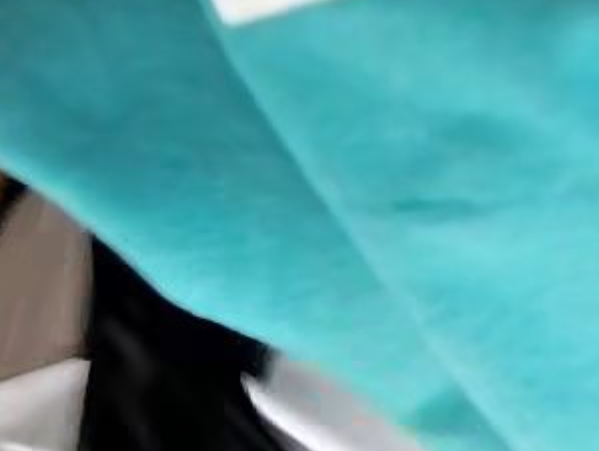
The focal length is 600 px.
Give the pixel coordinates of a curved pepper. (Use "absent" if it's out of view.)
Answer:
absent
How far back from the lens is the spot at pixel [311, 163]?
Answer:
About 7.3 cm.
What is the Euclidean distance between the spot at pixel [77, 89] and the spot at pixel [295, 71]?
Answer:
About 3.0 cm.
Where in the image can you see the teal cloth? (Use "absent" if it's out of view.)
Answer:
[577, 237]
